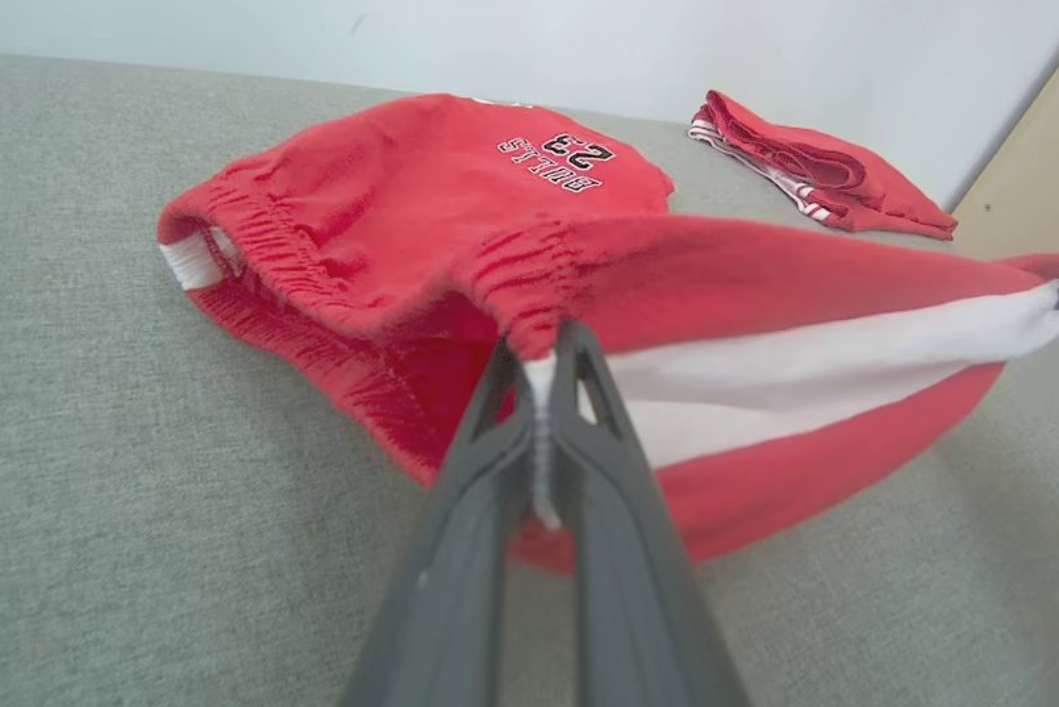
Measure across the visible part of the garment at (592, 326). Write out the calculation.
Physical span ≈ 25.9 cm
Edge pixels: (167, 209), (949, 426)
Span in pixels = √((949 - 167)² + (426 - 209)²) = 812 px
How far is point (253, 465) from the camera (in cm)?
18.2
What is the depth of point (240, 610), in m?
0.156
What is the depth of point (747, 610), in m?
0.210
